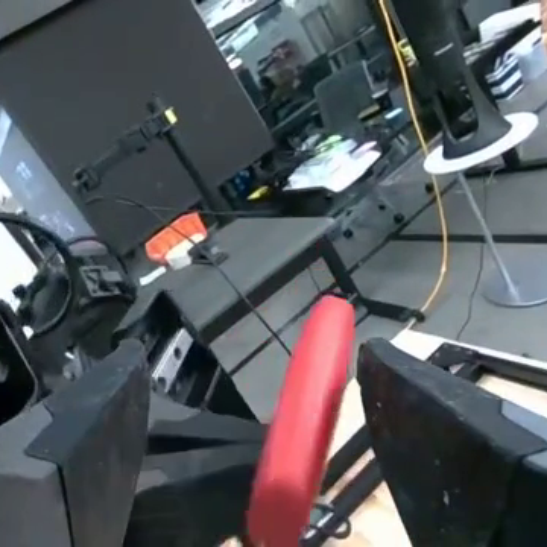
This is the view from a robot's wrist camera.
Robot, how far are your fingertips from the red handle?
About 1.5 centimeters.

